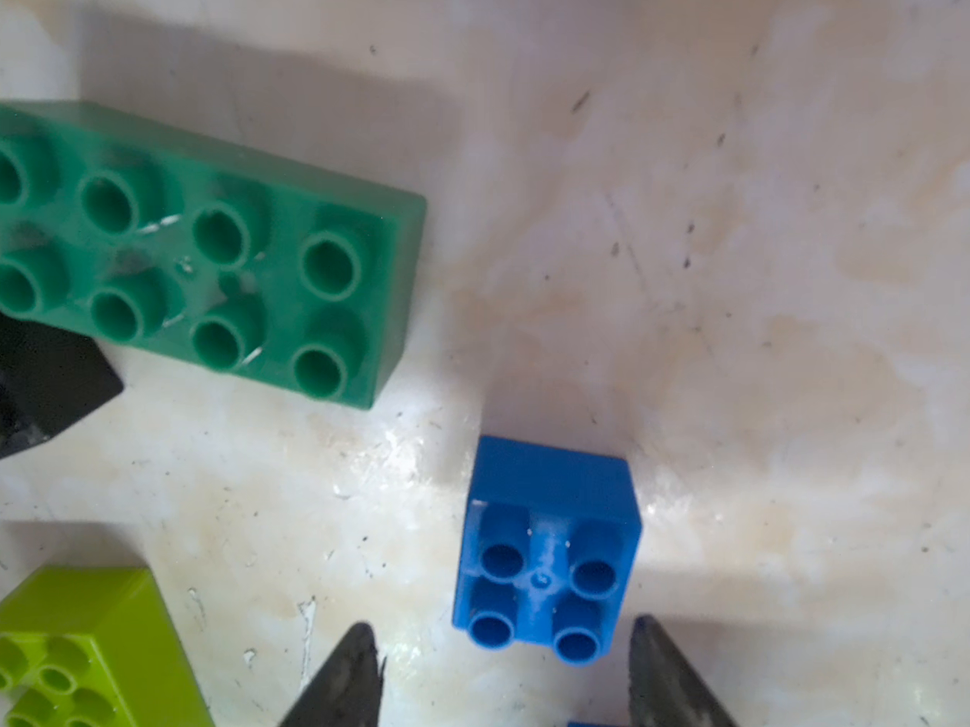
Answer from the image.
| estimated width of the blue brick at column 551, row 536 (cm) | 3.0 |
| closer to viewer the lime brick at column 79, row 642 vs the blue brick at column 551, row 536 | blue brick |
